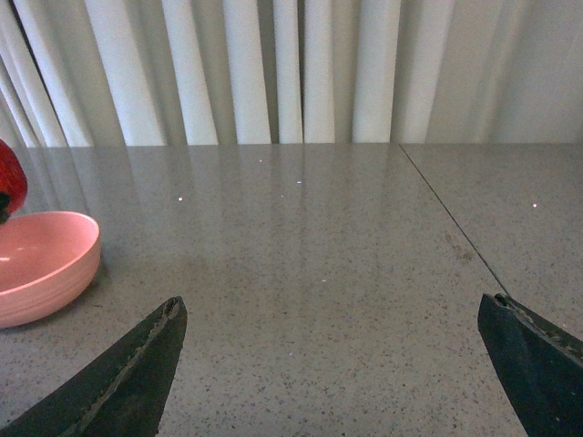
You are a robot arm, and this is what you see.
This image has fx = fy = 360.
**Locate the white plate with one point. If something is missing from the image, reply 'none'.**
none

